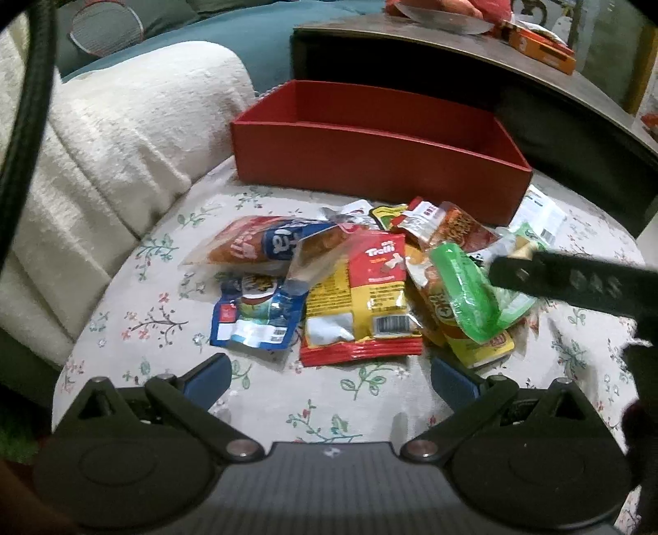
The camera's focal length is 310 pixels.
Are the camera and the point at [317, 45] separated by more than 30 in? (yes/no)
No
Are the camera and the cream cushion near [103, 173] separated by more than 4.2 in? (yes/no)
Yes
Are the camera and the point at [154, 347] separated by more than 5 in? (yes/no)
Yes
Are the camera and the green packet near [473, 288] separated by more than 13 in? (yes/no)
No
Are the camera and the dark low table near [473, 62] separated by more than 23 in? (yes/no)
No
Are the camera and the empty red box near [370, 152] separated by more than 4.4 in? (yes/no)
Yes
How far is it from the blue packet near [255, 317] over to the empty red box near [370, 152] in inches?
6.6 in
